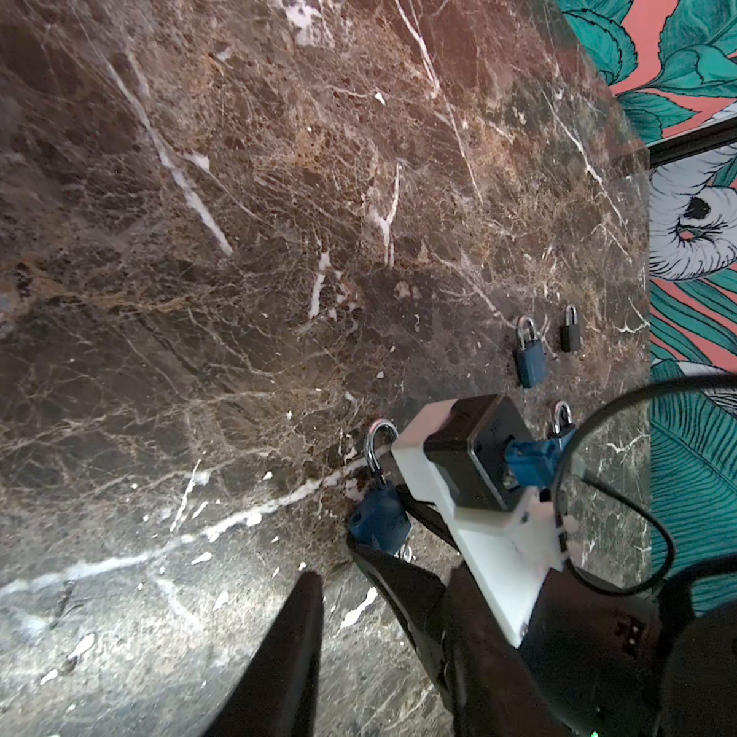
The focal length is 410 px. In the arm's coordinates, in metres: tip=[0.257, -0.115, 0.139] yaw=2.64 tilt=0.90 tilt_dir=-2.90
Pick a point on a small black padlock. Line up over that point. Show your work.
Small black padlock: at (569, 331)
Where the gripper would land: (178, 496)
Offset right in the image ≈ 0.398 m
Offset up in the image ≈ 0.109 m
Image right, in the arm's axes = (cos(yaw), sin(yaw)) = (cos(2.64), sin(2.64)) = (-0.877, 0.481)
Image up, in the arm's axes = (-sin(yaw), cos(yaw)) = (-0.481, -0.877)
Move = offset right × image right + offset up × image up = 0.398 × (-0.877, 0.481) + 0.109 × (-0.481, -0.877) = (-0.401, 0.096) m
New position = tip + move = (0.257, -0.115) + (-0.401, 0.096) = (-0.144, -0.019) m
Distance to move = √((-0.401)² + 0.096²) = 0.412 m
Lined up before the move (within 0.02 m)? 0.412 ≥ 0.02, so no
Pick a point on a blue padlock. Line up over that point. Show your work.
Blue padlock: at (527, 357)
Where the gripper would land: (178, 496)
Offset right in the image ≈ 0.298 m
Offset up in the image ≈ 0.076 m
Image right, in the arm's axes = (cos(yaw), sin(yaw)) = (cos(2.64), sin(2.64)) = (-0.877, 0.481)
Image up, in the arm's axes = (-sin(yaw), cos(yaw)) = (-0.481, -0.877)
Move = offset right × image right + offset up × image up = 0.298 × (-0.877, 0.481) + 0.076 × (-0.481, -0.877) = (-0.298, 0.077) m
New position = tip + move = (0.257, -0.115) + (-0.298, 0.077) = (-0.041, -0.038) m
Distance to move = √((-0.298)² + 0.077²) = 0.308 m
Lined up before the move (within 0.02 m)? 0.308 ≥ 0.02, so no
